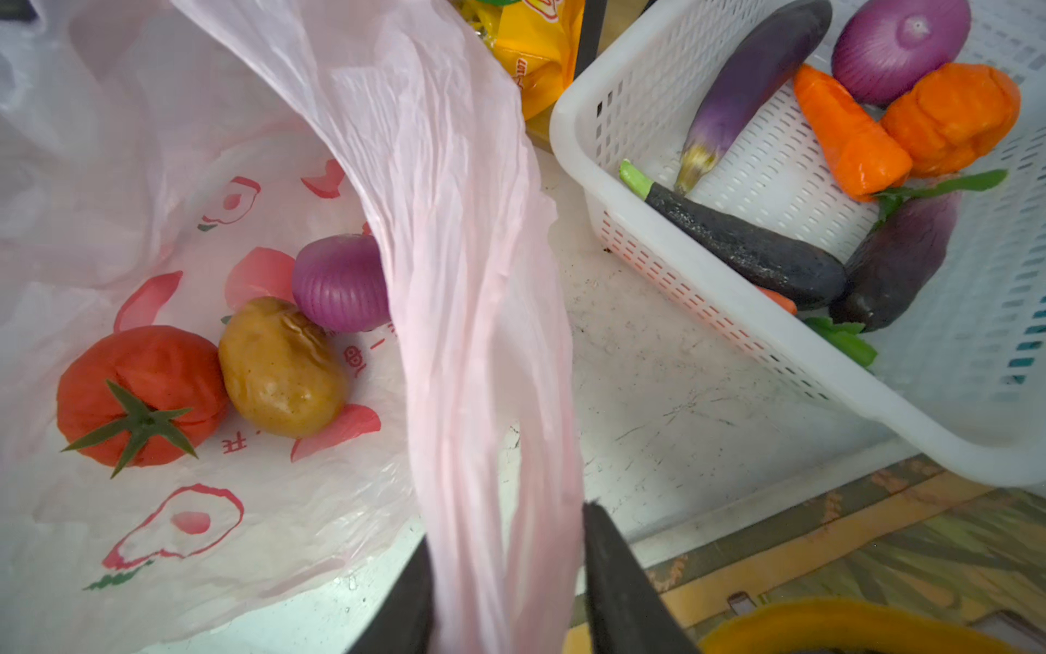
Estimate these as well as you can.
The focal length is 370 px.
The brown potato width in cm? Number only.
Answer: 8.6
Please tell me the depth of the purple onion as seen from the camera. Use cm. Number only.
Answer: 22.4
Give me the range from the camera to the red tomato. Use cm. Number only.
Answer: 20.0
